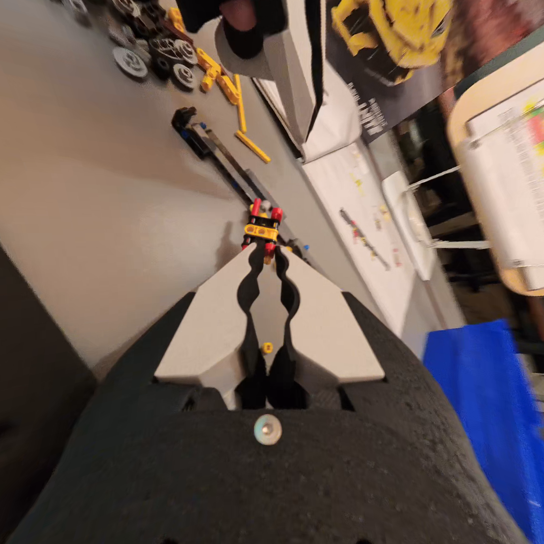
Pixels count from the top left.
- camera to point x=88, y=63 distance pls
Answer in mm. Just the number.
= 138
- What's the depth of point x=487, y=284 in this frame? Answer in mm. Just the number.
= 2135
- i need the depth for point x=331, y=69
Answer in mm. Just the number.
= 350
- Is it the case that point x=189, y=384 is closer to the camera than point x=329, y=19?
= yes
